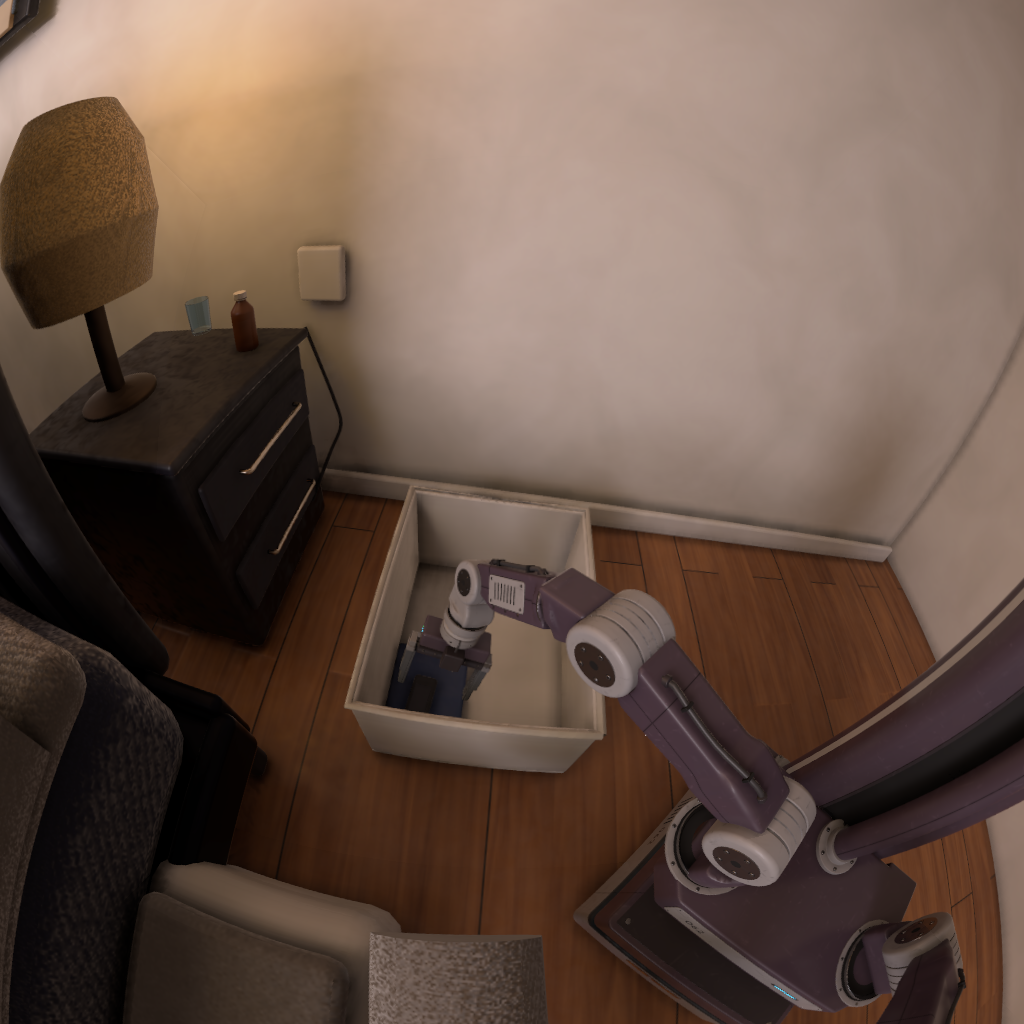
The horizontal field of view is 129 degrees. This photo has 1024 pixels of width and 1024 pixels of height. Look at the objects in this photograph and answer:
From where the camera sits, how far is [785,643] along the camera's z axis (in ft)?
3.676

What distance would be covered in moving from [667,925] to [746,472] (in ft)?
3.969

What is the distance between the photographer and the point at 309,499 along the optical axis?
1.106 metres

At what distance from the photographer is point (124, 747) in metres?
0.365

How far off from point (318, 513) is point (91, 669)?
2.902 feet

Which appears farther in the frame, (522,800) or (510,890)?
(522,800)

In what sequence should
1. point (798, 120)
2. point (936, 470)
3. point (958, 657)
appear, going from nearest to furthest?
point (958, 657) → point (798, 120) → point (936, 470)

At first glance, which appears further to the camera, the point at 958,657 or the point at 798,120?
the point at 798,120

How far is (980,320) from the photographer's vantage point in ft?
2.524

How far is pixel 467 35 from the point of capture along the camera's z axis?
54.7 centimetres

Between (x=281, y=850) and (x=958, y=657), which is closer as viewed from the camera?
(x=958, y=657)

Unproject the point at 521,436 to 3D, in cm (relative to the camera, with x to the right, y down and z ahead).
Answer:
(2.6, -20.9, 124.3)

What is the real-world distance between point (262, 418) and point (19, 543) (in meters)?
0.531

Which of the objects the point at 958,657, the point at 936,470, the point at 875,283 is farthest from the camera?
the point at 936,470

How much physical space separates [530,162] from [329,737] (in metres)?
1.274

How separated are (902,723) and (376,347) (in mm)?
1274

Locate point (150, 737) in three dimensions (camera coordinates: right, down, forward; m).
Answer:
(-0.489, 0.305, 0.422)

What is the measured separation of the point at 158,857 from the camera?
387 millimetres

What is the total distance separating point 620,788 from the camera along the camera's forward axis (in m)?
0.811

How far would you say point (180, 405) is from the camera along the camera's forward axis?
64.6 centimetres

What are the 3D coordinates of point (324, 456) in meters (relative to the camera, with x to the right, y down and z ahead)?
(-0.584, -0.173, 1.324)

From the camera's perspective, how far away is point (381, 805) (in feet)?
2.401

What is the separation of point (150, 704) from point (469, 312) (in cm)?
100.9
